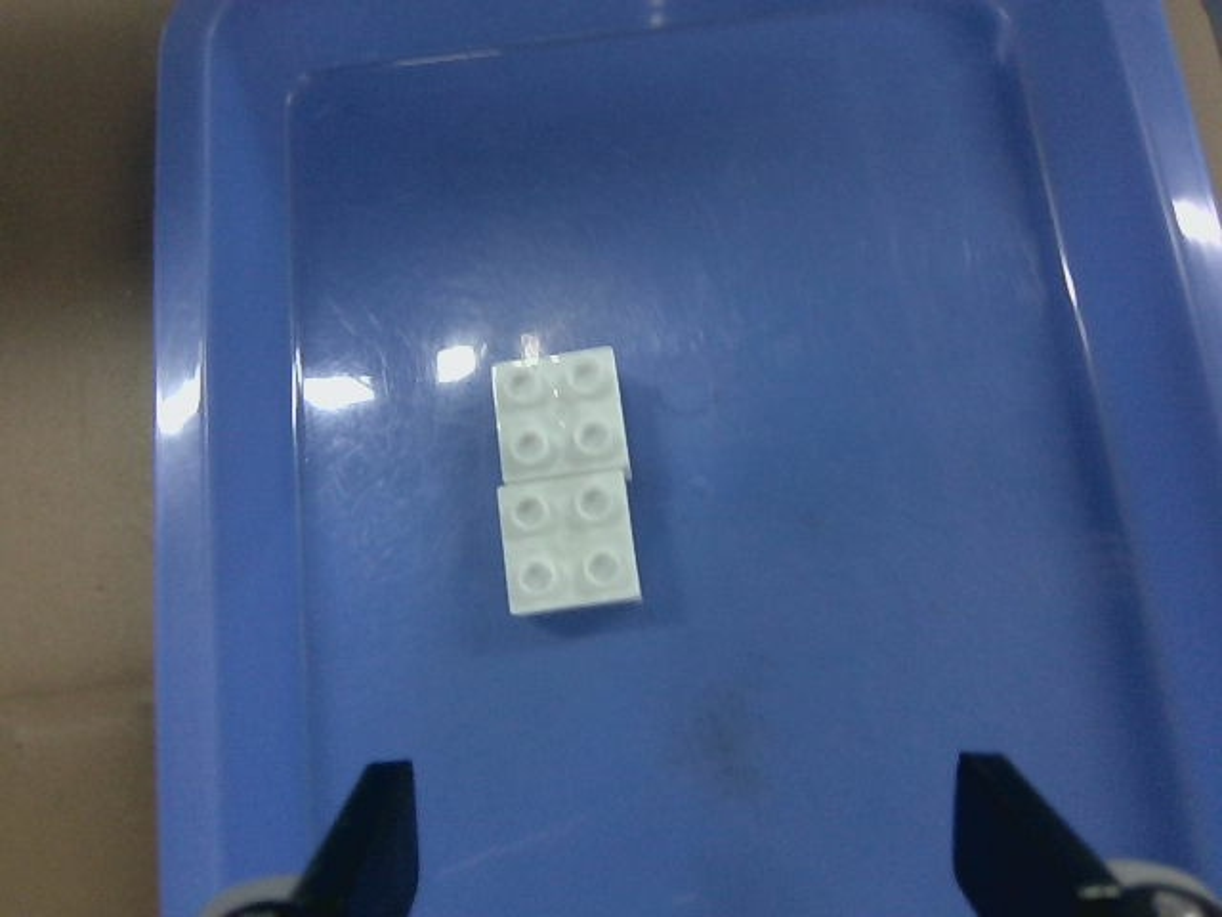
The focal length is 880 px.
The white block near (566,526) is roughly 0.031 m across.
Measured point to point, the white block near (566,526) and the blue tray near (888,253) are 0.120 m apart.
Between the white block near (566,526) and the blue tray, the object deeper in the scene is the blue tray.
